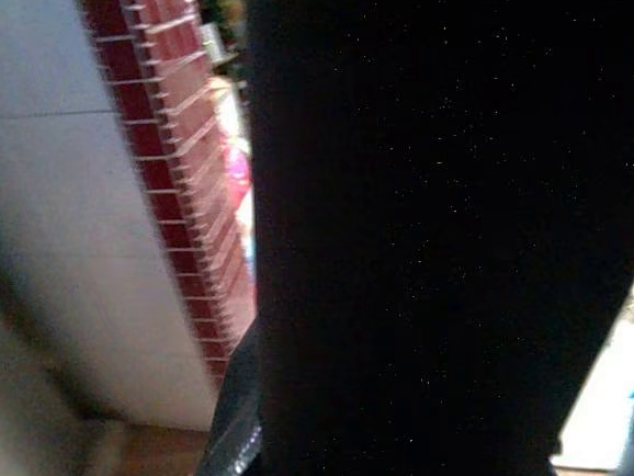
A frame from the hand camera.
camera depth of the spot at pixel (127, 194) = 23.4 in
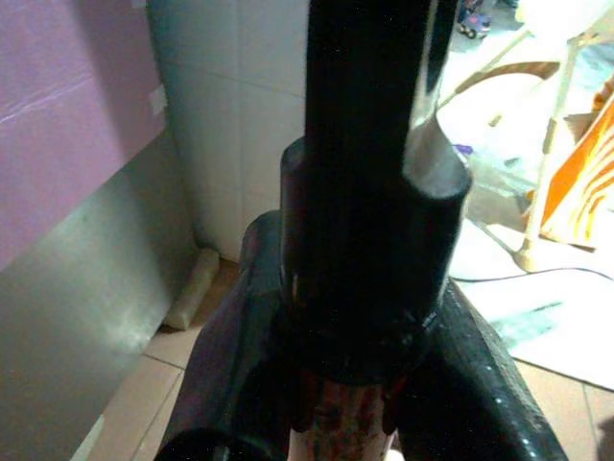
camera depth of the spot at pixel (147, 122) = 20.9 in
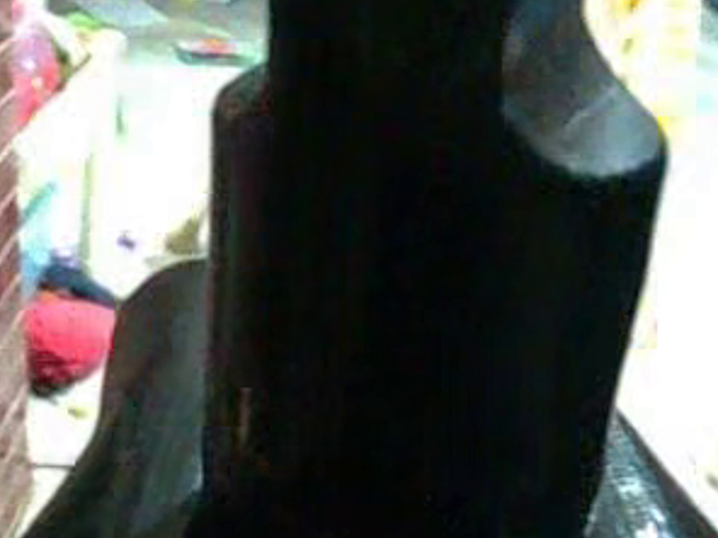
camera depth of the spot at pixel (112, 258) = 57.8 in
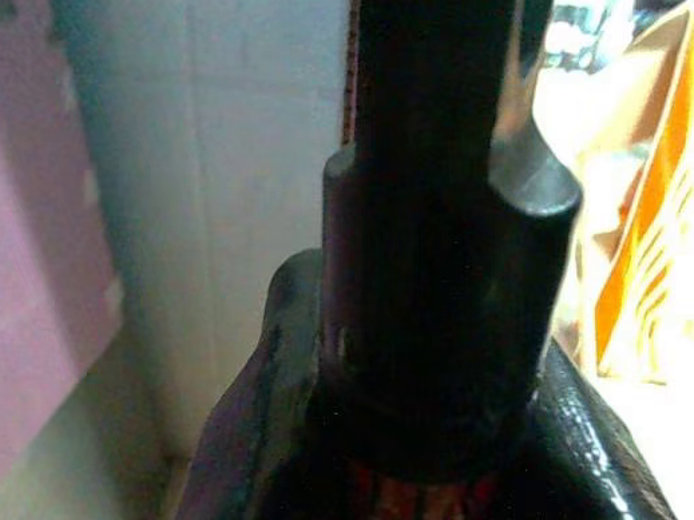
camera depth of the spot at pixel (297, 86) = 23.7 in
